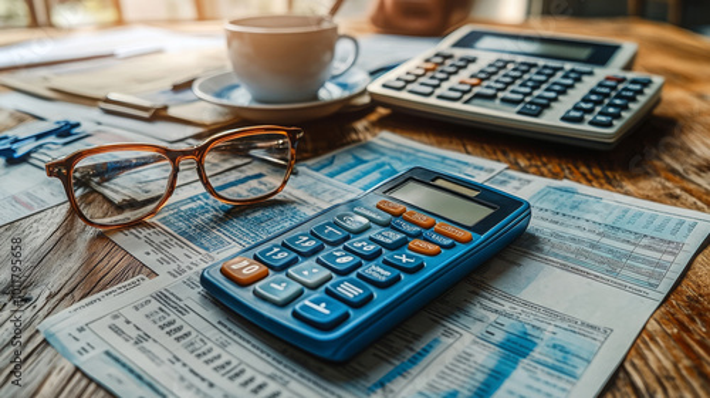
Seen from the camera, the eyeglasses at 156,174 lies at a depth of 0.47 meters.
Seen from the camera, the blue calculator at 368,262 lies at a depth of 0.36 meters.
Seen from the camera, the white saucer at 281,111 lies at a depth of 0.52 meters.
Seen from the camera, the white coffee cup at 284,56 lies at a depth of 0.51 meters.
